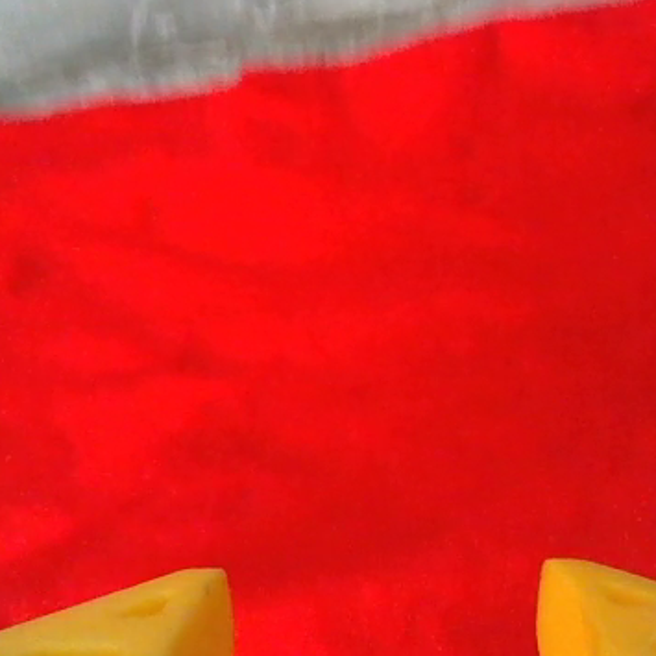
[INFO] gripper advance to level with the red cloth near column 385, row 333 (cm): 10.7
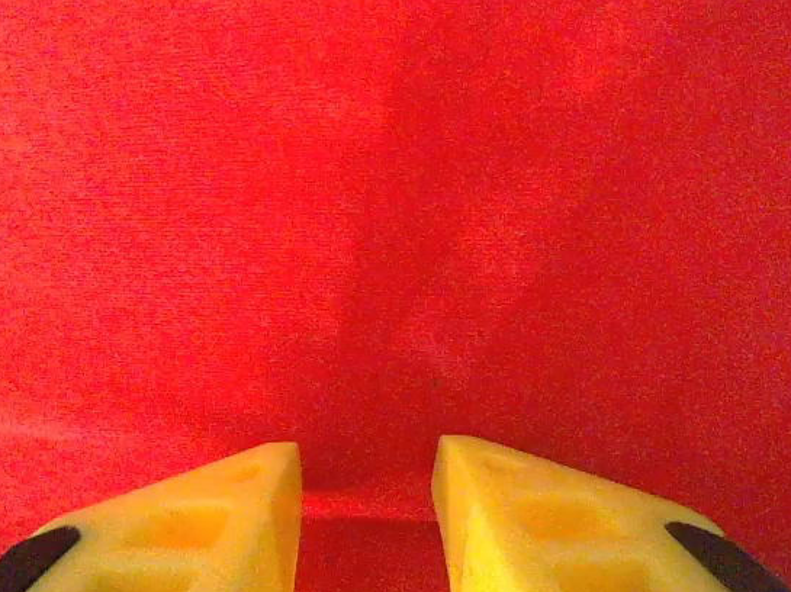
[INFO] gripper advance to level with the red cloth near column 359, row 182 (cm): 1.2
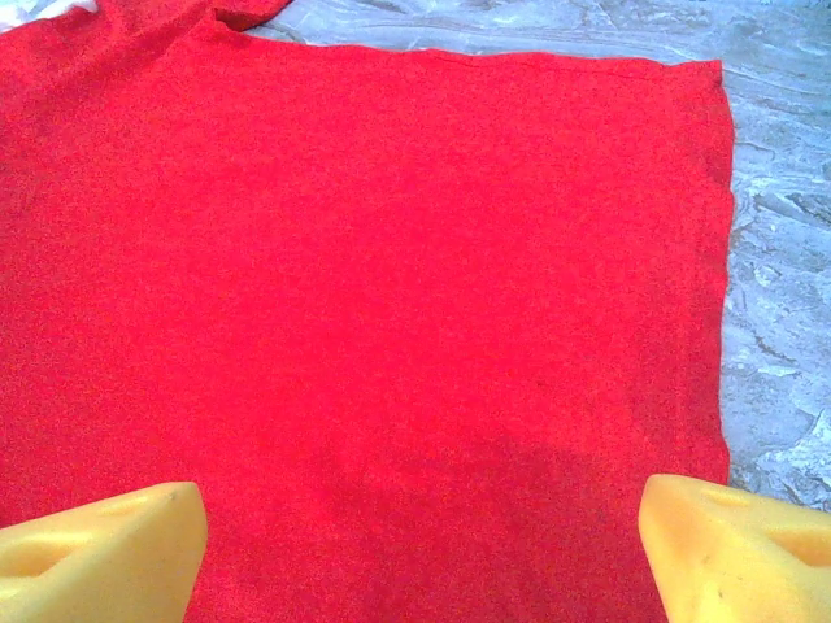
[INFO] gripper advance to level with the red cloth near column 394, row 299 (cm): 15.3
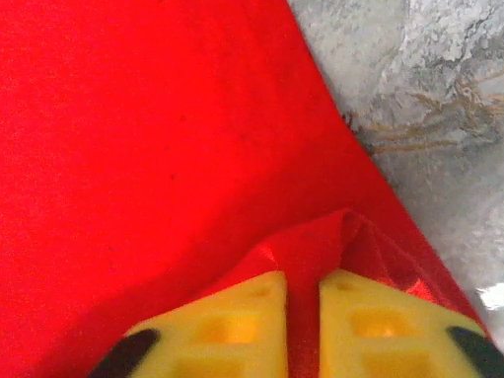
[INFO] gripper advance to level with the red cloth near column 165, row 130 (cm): 6.8
